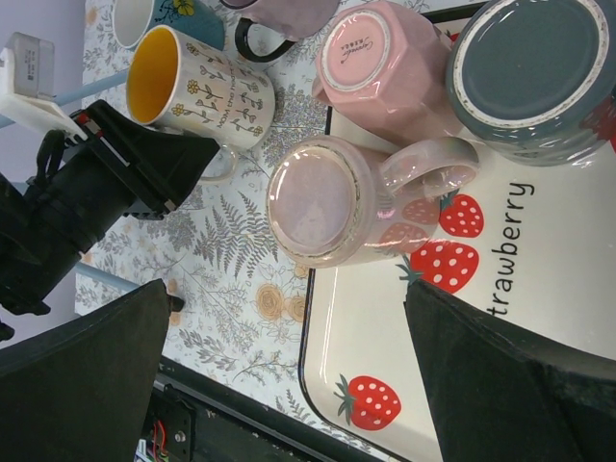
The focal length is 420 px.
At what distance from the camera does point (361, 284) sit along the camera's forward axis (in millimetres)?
374

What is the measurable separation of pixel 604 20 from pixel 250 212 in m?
0.339

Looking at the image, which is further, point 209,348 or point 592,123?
point 209,348

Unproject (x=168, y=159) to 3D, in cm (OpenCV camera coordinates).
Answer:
(-11.7, -6.0, 34.5)

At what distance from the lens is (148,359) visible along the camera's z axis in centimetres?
12.4

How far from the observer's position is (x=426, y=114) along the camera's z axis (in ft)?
0.892

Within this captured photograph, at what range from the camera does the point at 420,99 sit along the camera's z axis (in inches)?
10.11

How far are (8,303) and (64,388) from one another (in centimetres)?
25.7

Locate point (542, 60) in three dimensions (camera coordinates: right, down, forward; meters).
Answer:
(0.118, -0.086, 0.214)

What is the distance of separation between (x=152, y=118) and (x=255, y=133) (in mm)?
99

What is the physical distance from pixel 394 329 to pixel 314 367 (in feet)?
0.299

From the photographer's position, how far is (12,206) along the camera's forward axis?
247mm

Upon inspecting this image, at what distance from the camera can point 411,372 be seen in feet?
1.138

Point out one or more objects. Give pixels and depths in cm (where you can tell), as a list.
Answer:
- pink faceted mug (378, 63): 24.0 cm
- clear pink mug (320, 201)
- grey mug (542, 73): 21.4 cm
- tray (551, 290): 28.7 cm

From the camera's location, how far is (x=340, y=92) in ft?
0.841

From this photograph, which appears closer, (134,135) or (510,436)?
(510,436)

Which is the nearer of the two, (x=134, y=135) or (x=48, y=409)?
(x=48, y=409)

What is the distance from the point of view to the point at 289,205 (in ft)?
0.900
